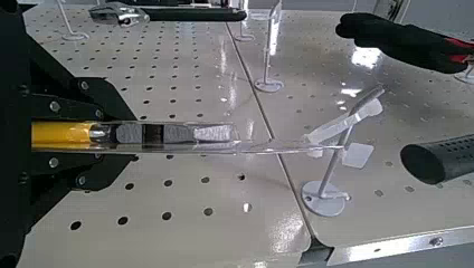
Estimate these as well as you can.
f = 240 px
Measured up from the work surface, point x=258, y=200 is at 0 mm.
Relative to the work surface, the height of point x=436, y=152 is 76 mm.
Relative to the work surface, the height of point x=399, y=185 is 0 mm.
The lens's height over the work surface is 156 mm.
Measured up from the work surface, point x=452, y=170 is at 72 mm.
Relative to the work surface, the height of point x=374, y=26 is 85 mm.
